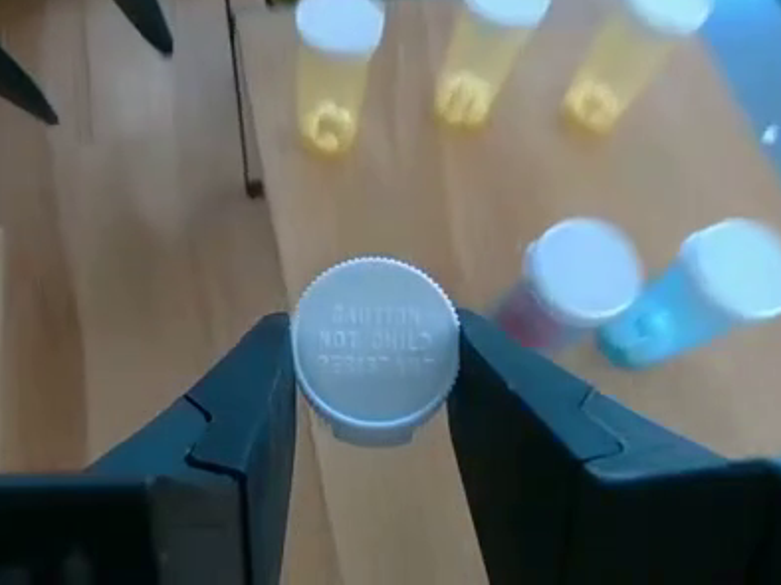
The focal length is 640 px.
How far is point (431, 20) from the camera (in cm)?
26.9
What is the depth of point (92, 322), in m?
0.36
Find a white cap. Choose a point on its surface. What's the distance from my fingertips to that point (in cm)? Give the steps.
Where the fingertips would meet: at (375, 339), depth ≈ 10.9 cm
White cap: at (375, 318), depth ≈ 9.7 cm
Forward = object depth - fingertip depth = 9.7 - 10.9 = -1.2 cm
Right of the fingertips ≈ -0.1 cm
Down from the fingertips ≈ -0.5 cm
Total distance = sqrt(forward^2 + right^2 + down^2) = sqrt((-1.2)^2 + (-0.1)^2 + (-0.5)^2) = 1.3 cm
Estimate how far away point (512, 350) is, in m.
0.09
